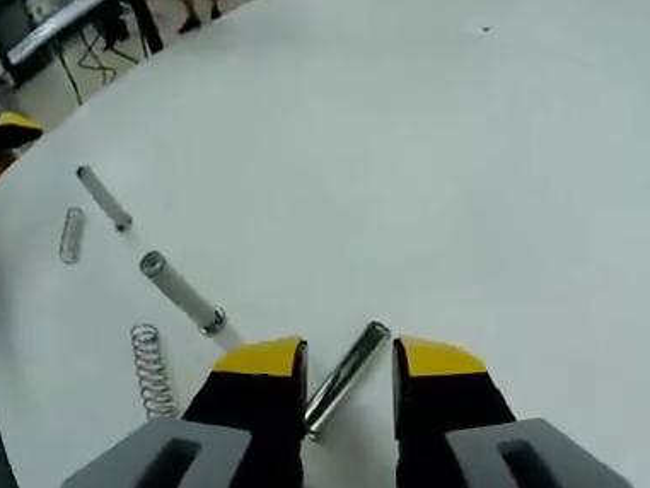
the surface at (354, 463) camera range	0.127 meters
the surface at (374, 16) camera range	0.404 meters
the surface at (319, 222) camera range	0.208 meters
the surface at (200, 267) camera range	0.209 meters
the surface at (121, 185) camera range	0.288 meters
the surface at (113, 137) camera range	0.359 meters
